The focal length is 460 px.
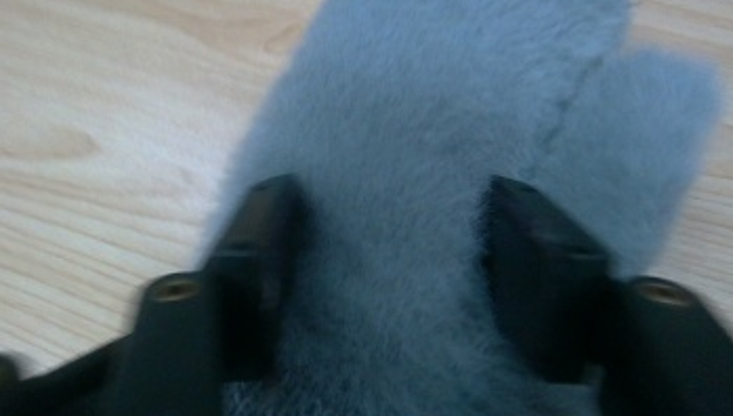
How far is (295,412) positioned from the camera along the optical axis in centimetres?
8.5

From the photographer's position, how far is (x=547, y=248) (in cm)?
7.3

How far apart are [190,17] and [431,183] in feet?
0.362

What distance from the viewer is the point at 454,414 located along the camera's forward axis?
0.086m

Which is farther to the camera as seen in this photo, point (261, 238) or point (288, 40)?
point (288, 40)

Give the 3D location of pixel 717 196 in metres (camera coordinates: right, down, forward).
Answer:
(0.096, -0.003, 0.129)

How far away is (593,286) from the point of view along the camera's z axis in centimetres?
7.2

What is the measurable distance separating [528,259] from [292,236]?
0.147 feet

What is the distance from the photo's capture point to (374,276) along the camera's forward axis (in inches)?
3.78

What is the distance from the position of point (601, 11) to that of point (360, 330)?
119 millimetres

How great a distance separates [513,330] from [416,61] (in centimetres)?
7.5

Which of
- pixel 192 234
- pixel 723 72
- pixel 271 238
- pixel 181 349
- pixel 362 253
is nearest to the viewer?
pixel 181 349

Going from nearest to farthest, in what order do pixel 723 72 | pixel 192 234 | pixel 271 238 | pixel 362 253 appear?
1. pixel 271 238
2. pixel 362 253
3. pixel 192 234
4. pixel 723 72

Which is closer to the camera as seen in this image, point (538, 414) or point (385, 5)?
point (538, 414)

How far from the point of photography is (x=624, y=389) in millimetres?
63

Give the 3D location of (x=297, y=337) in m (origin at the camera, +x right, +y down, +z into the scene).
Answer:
(-0.014, 0.026, 0.091)

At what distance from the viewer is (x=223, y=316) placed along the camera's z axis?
0.071 metres

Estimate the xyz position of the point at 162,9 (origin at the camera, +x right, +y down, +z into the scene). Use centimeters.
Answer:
(-7.3, -7.1, 15.7)

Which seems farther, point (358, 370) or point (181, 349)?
point (358, 370)

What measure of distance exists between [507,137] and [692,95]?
0.054 metres

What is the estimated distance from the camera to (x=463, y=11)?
134 mm

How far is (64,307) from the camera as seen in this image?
0.114 meters

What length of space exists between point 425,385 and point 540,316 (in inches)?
1.04
